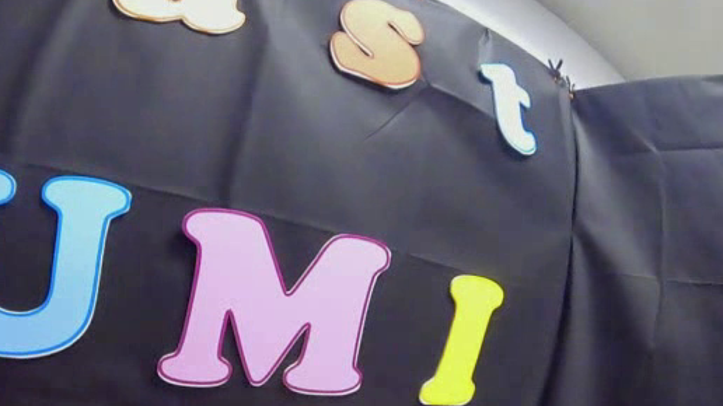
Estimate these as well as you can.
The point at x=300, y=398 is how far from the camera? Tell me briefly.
Depth: 698 millimetres.
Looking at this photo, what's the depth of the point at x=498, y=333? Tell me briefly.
Roughly 936 millimetres from the viewpoint.
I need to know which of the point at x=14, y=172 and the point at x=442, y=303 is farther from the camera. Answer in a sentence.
The point at x=442, y=303 is the more distant one.
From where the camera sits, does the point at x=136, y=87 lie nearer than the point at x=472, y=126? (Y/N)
Y
